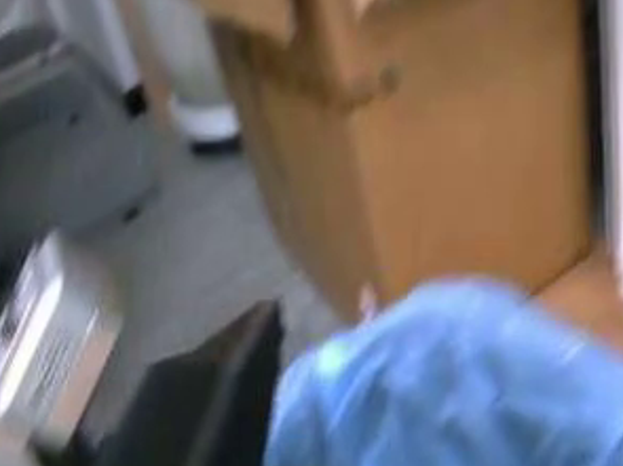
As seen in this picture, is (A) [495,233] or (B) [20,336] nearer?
(B) [20,336]

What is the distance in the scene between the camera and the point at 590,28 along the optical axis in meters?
0.875

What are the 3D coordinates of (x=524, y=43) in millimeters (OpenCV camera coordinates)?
(264, -175, 831)

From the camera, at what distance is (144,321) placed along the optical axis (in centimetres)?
123.8

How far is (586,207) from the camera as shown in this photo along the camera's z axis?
37.44 inches

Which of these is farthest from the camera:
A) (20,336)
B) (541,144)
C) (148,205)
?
(148,205)

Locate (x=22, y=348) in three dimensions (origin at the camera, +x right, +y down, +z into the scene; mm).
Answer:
(-86, 27, 215)

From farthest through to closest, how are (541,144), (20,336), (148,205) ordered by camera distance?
(148,205) > (541,144) > (20,336)

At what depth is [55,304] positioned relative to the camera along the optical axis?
0.699ft

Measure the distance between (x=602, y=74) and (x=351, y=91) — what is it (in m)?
0.336

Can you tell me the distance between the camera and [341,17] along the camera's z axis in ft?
2.412

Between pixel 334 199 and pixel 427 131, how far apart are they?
5.85 inches

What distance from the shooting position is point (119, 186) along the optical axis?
5.253 feet

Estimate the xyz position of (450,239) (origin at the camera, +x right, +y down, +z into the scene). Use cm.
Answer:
(18.0, 0.6, 86.2)

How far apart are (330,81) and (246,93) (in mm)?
324

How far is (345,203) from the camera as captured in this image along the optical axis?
34.18 inches

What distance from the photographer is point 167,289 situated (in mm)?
1285

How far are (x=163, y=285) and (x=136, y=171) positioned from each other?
0.410 meters

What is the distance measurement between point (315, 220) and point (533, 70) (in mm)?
338

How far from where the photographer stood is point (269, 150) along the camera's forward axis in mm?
1074

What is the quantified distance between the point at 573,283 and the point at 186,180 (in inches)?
35.78

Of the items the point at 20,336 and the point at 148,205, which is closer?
the point at 20,336
